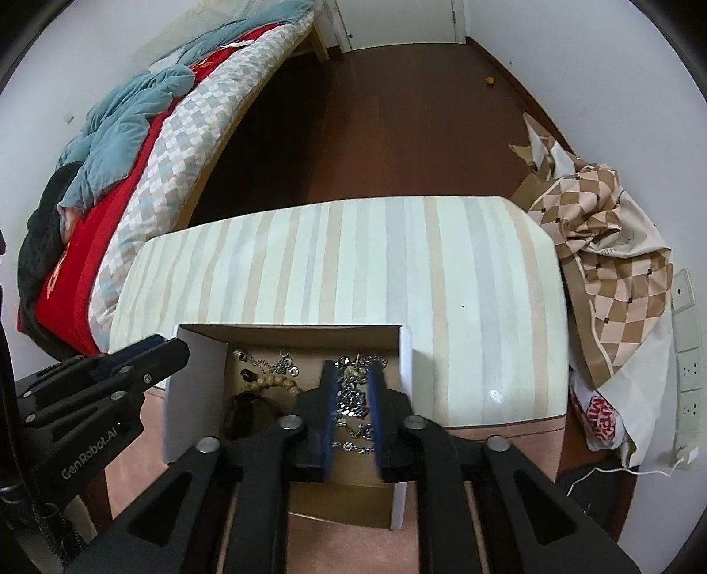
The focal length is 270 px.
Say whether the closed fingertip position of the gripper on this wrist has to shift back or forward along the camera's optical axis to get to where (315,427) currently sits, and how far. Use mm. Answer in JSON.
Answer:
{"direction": "back", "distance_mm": 51}

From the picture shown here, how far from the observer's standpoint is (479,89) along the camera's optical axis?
93.6 cm

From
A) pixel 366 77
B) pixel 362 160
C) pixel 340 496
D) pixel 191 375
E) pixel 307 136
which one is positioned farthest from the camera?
pixel 366 77

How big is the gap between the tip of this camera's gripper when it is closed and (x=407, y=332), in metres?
0.037

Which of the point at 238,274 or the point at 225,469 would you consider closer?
the point at 225,469

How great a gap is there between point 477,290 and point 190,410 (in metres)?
0.260

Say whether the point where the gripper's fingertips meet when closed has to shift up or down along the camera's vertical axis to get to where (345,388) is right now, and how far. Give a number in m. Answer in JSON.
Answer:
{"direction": "down", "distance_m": 0.033}

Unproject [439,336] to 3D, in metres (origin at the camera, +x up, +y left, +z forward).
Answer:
(-0.029, -0.069, 0.206)

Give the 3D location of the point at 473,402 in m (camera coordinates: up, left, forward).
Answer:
(-0.078, -0.092, 0.182)

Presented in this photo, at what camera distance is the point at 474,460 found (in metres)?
0.061

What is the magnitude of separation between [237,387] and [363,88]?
1.468 meters

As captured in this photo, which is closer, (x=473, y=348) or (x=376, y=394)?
(x=376, y=394)

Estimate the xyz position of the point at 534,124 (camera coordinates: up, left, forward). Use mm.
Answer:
(479, -497, 501)

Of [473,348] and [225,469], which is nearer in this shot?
[225,469]

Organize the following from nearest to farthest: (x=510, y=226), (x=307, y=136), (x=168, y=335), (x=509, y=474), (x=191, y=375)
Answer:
1. (x=509, y=474)
2. (x=191, y=375)
3. (x=510, y=226)
4. (x=168, y=335)
5. (x=307, y=136)

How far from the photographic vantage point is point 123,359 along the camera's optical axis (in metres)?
0.112

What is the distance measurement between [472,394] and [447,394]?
20 millimetres

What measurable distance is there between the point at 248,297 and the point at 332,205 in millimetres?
128

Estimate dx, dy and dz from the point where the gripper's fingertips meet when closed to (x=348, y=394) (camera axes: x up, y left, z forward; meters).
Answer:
(-0.037, 0.004, 0.075)

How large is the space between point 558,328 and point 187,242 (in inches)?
17.15

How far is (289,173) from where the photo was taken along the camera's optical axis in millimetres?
959

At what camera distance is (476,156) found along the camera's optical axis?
799 millimetres

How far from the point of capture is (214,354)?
224 millimetres

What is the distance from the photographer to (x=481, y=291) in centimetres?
20.8

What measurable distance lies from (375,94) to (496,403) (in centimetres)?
140.1

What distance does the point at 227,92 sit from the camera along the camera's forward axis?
52.6 cm

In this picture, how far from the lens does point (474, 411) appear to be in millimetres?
180
